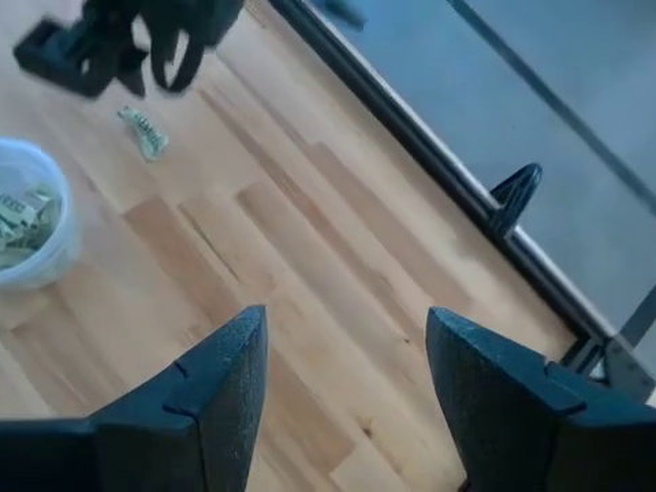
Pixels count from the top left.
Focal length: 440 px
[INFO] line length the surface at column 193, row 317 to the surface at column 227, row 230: 0.087 metres.
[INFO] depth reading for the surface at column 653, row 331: 1.587 metres.
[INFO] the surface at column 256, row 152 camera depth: 0.445 metres.
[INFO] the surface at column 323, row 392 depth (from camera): 0.390 metres.
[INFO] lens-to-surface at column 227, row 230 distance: 0.413 metres.
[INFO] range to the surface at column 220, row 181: 0.427 metres.
